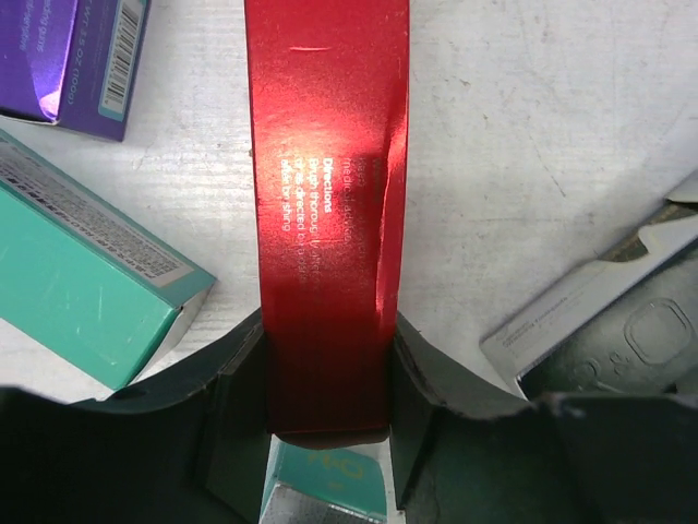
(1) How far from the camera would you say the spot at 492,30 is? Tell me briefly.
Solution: Estimated at 17.6 cm.
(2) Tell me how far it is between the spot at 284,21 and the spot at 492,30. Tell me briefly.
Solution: Somewhere around 11.4 cm.
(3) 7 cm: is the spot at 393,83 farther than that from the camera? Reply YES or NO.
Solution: YES.
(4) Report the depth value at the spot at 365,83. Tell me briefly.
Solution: Approximately 10.3 cm.
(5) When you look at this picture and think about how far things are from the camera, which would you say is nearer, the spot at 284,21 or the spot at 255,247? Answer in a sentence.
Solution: The spot at 284,21 is closer to the camera.
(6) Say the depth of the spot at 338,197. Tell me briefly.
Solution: Somewhere near 10.7 cm.
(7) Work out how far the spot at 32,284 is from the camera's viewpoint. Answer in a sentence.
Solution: I'd say 14.3 cm.
